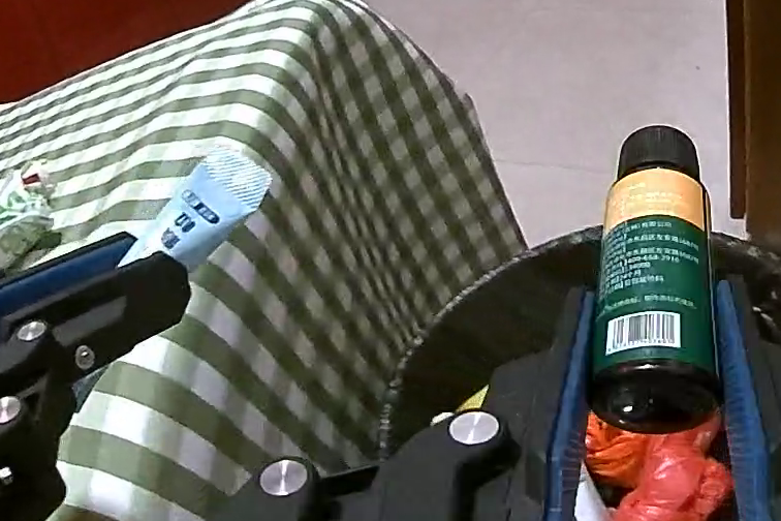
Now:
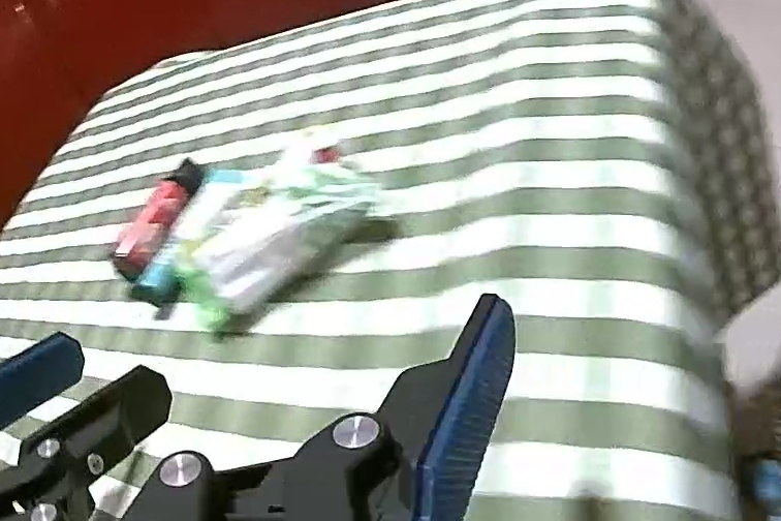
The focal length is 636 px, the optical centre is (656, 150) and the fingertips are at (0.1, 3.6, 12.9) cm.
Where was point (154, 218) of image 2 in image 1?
out of view
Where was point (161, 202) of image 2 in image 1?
out of view
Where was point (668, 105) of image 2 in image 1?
[263, 130]
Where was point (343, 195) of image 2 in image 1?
[21, 211]
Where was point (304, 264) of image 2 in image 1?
[6, 266]
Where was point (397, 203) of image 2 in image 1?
[65, 218]
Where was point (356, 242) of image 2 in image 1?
[37, 249]
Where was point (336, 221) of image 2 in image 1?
[24, 233]
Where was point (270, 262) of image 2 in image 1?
out of view
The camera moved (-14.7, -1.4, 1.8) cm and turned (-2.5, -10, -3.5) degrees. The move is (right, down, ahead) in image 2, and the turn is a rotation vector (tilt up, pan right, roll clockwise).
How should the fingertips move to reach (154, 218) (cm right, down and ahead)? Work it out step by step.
Same point in image 1: out of view, so can't triangulate
Depth by eye ≈ 22.7 cm
Right of the camera ≈ -23.5 cm
Down from the camera ≈ 3.2 cm
From the fingertips = (right, down, depth) − fingertips = (-23.5, 3.2, 22.7) − (0.1, 3.6, 12.9) = (-23.6, -0.4, 9.8) cm
Between the fingers? no
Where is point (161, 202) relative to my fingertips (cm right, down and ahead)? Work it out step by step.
Same point in image 1: out of view, so can't triangulate
Depth by eye ≈ 23.3 cm
Right of the camera ≈ -23.5 cm
Down from the camera ≈ 2.4 cm
From the fingertips = (right, down, depth) − fingertips = (-23.5, 2.4, 23.3) − (0.1, 3.6, 12.9) = (-23.6, -1.2, 10.4) cm
Between the fingers? no
